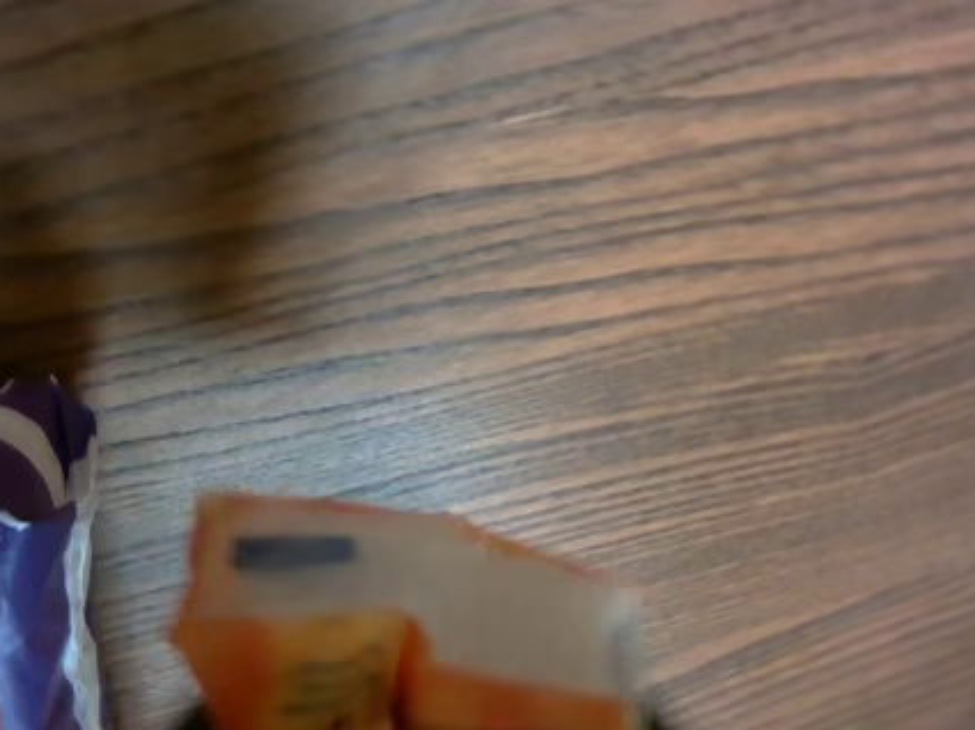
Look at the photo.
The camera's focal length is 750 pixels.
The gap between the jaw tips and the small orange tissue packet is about 0.024 meters.
